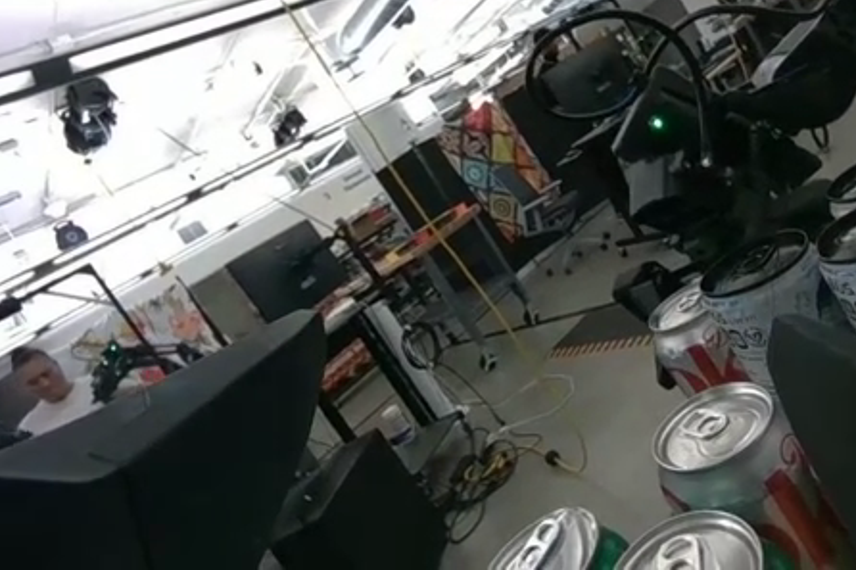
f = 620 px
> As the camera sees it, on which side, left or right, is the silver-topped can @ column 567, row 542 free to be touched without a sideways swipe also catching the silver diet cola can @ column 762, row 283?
Left.
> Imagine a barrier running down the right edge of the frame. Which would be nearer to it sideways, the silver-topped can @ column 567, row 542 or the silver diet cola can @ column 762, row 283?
The silver diet cola can.
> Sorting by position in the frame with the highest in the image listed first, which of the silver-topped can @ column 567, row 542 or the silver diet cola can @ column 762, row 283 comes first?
The silver diet cola can.
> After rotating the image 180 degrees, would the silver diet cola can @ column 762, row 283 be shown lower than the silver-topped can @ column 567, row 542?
Yes.
